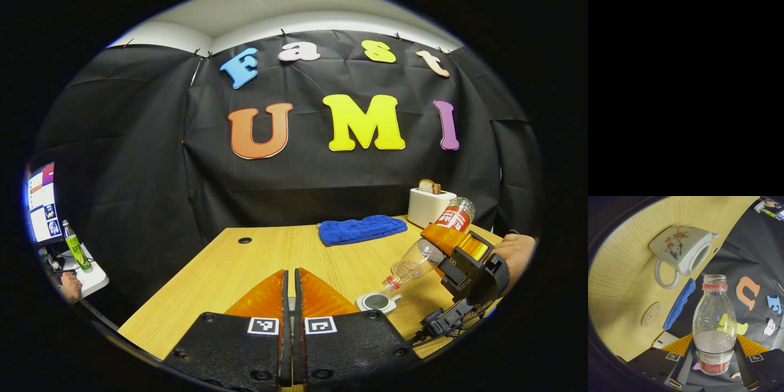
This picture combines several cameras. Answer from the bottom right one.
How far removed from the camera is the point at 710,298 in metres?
0.105

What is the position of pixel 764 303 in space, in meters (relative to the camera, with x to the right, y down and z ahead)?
(0.856, 0.126, 0.677)

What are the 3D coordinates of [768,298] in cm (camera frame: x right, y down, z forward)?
(96.2, 6.3, 69.3)

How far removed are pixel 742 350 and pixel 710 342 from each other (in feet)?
0.141

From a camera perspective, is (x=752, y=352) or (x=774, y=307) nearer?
(x=752, y=352)

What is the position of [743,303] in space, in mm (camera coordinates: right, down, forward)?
(520, 103, 664)

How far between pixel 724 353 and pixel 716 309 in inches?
2.87

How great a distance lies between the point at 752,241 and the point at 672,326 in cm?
118.5

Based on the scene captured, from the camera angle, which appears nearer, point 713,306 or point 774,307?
point 713,306

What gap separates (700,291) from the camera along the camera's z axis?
67.6cm

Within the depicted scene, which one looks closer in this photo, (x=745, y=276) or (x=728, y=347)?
(x=728, y=347)

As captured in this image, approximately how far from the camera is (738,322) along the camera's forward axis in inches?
24.36

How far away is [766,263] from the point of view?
0.645 meters

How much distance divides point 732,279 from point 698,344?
0.752m

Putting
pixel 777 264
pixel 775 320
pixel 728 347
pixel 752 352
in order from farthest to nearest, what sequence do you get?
1. pixel 775 320
2. pixel 777 264
3. pixel 728 347
4. pixel 752 352

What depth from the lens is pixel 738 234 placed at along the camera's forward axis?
22.68 inches

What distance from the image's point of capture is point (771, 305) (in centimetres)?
67.6

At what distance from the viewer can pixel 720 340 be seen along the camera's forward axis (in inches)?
3.42

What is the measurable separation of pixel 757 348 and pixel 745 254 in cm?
108.2

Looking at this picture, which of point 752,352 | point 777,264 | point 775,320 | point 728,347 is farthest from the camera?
point 775,320

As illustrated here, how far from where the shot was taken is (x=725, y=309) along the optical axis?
0.312 feet

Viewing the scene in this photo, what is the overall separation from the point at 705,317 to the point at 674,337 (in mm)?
582

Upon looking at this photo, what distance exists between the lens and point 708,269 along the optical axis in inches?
28.01
